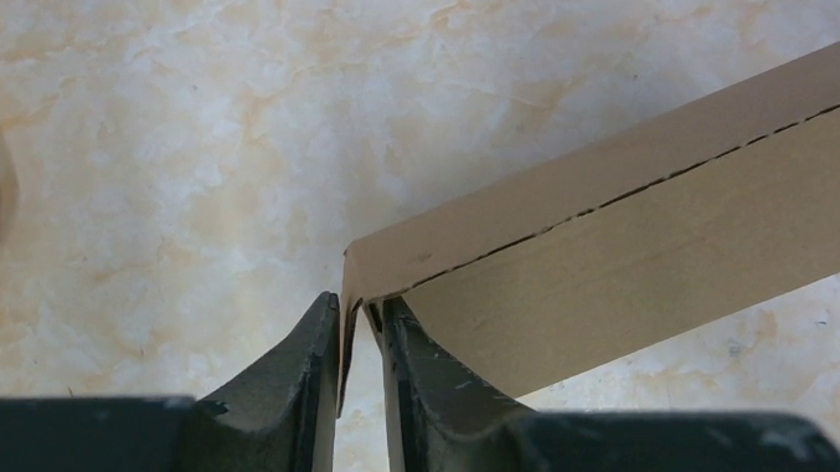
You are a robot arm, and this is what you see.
Tell me whether the cardboard seen at (704, 213) sits left of the fingers. (Y/N) Answer: N
would 2.3 inches of forward travel leave the gripper short of the cardboard seen at (704, 213)
(Y/N) Answer: N
